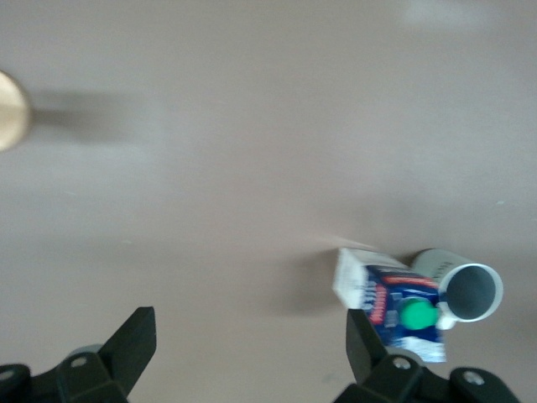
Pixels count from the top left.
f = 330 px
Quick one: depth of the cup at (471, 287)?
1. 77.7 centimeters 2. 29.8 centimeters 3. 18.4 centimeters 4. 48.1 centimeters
4

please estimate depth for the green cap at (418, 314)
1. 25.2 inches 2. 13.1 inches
2

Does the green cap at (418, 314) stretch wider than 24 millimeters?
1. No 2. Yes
2

